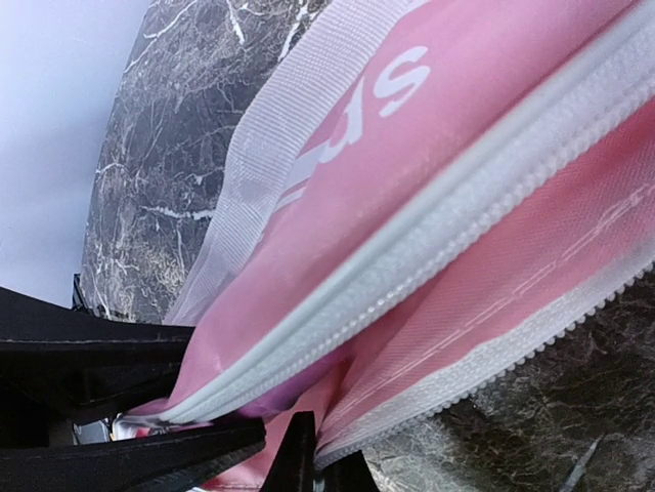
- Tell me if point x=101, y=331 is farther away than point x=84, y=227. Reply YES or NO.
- NO
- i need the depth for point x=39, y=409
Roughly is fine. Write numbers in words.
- eight centimetres
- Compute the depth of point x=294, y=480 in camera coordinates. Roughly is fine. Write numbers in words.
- six centimetres
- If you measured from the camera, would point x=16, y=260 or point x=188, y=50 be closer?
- point x=188, y=50
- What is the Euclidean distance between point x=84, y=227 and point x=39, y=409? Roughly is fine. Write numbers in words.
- fifty-one centimetres
